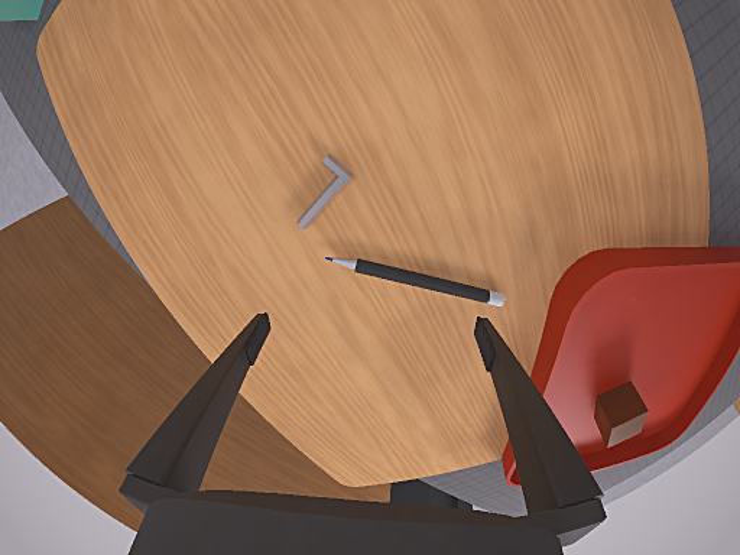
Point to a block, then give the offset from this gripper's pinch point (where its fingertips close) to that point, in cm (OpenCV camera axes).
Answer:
(620, 414), offset (21.4, 9.9, 7.9)

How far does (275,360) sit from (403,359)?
9.7 centimetres

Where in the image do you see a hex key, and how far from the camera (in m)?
[327, 192], 0.162 m

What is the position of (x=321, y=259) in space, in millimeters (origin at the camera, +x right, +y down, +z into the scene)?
(-28, -11, 188)

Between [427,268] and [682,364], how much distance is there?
0.978ft

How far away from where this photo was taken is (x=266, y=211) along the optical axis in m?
0.176

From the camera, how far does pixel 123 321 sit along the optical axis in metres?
0.473

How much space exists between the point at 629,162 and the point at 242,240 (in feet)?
0.790

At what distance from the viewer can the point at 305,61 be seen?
0.134 metres

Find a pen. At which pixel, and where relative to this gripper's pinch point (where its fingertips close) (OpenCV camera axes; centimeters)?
[421, 281], offset (2.9, -1.6, 6.0)

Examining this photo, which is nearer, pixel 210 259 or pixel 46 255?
pixel 210 259

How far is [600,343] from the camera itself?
0.199m

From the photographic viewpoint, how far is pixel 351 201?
0.557ft

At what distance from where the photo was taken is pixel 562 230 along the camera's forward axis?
165 mm

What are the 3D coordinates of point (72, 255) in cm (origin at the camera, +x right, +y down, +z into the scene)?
(-57.4, -4.3, 43.6)

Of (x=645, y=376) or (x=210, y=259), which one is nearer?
(x=210, y=259)

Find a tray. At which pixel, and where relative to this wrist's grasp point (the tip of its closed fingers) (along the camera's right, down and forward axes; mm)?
(638, 343), offset (220, 36, 77)

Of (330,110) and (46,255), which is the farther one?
(46,255)

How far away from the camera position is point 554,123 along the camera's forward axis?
5.40 inches

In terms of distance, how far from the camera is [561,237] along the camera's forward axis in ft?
0.550

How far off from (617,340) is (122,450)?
633mm
